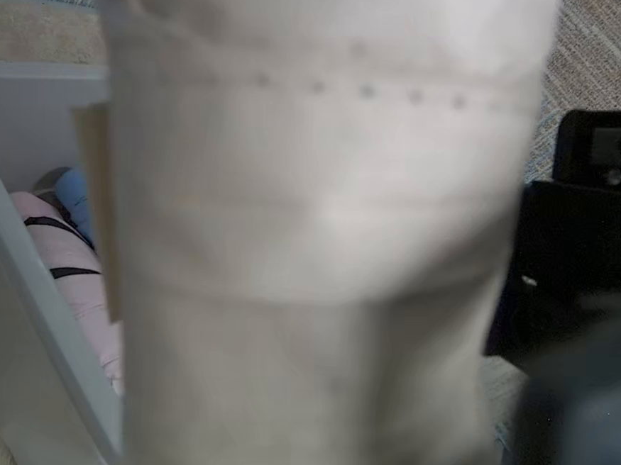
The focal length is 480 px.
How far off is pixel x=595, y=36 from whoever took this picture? approximately 50.6 cm
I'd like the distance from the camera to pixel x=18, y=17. approximately 46.4 cm
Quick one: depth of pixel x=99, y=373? approximately 18.7 cm
